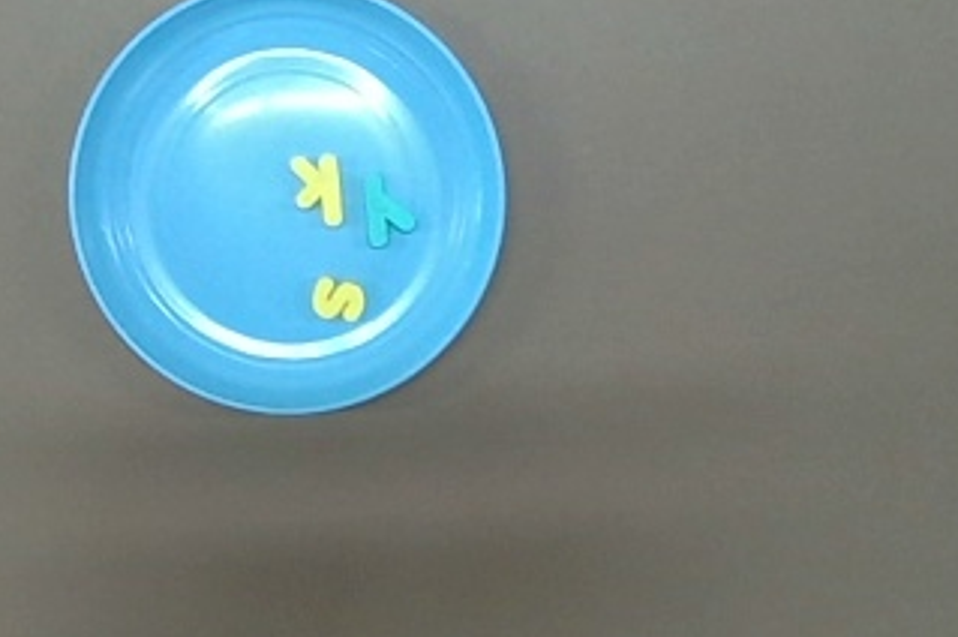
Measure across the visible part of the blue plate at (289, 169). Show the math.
Real span ≈ 19.7 cm
Edges: (70, 196), (503, 196)
Span in the image = 503 - 70 = 433 px
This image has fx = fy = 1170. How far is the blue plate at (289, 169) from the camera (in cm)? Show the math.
Depth = focal length × real span / span in the image = 1170 × 19.7 / 433 = 53.2 cm
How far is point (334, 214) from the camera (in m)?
0.540
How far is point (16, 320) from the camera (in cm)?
56.0
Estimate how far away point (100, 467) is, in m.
0.565
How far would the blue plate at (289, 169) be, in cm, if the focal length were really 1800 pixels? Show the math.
Depth = focal length × real span / span in the image = 1800 × 19.7 / 433 = 81.9 cm
